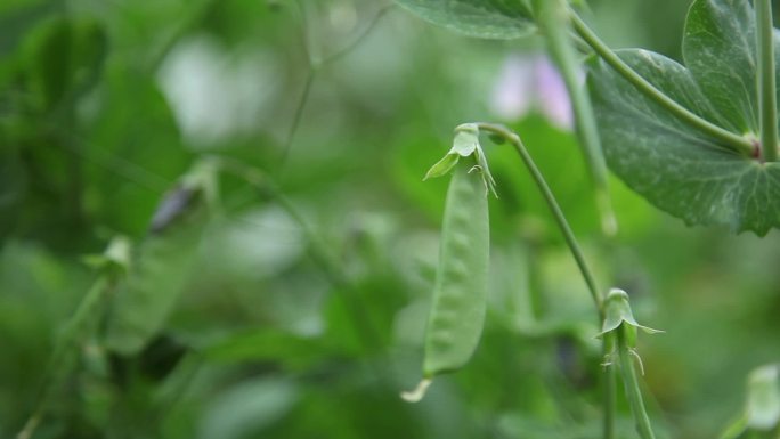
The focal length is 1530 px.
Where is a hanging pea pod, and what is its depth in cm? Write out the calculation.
Location: (458, 261)
Endpoints: (417, 400), (474, 127)
Span in the image = √((474 - 417)² + (400 - 127)²) = 279 px
Actual span ≈ 6.6 cm
Distance from the camera = focal length × actual span / span in the image = 1530 × 6.6 / 279 = 36.2 cm
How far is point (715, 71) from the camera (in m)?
0.385
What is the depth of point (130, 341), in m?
0.447
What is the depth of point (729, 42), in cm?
38.3
